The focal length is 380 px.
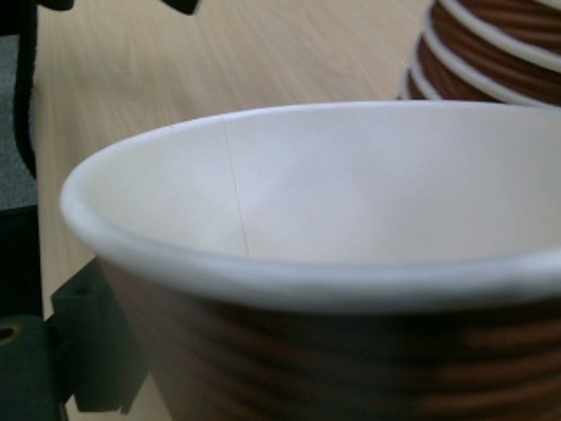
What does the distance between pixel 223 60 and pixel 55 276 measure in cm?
22.7

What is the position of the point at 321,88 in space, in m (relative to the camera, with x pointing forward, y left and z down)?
(0.326, -0.036, -0.105)

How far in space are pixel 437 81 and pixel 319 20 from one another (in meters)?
0.313

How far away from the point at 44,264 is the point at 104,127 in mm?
115

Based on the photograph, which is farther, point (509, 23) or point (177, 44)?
point (177, 44)

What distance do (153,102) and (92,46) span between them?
10.3 centimetres

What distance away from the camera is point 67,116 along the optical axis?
29.3 cm

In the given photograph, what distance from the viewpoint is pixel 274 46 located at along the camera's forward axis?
36.2 cm

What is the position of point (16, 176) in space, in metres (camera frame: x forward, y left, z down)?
(1.000, 0.664, -0.087)

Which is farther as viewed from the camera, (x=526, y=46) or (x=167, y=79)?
(x=167, y=79)

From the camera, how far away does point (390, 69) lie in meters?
0.347

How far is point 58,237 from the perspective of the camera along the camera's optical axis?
9.04 inches

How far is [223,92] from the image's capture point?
1.041 feet

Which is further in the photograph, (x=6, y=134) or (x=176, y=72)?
(x=6, y=134)

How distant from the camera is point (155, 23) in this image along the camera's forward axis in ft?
1.243

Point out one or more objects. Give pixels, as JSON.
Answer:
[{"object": "cup", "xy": [390, 349]}]

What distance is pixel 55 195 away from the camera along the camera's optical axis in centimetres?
24.7

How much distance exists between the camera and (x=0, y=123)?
1.105m
